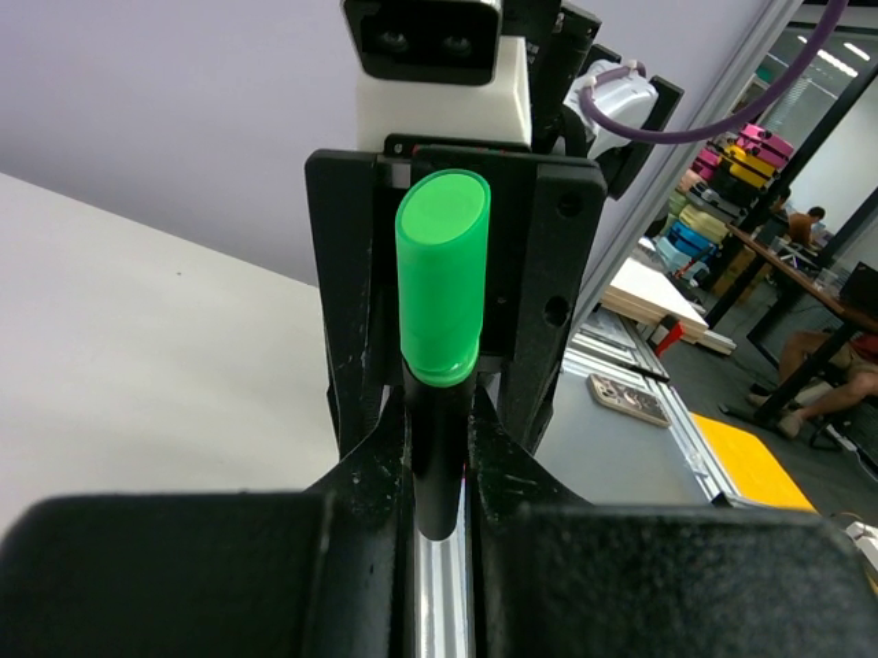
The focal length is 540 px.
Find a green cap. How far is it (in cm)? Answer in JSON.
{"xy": [443, 213], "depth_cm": 9.0}
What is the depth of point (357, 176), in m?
0.162
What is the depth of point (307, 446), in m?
0.539
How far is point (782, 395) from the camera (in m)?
3.243
